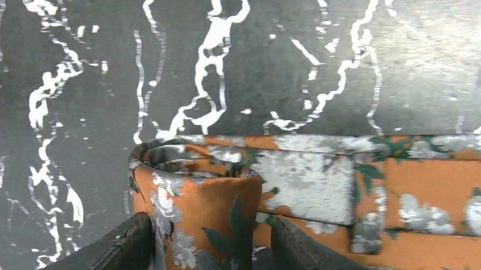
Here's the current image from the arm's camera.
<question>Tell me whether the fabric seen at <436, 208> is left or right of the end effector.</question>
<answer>Right</answer>
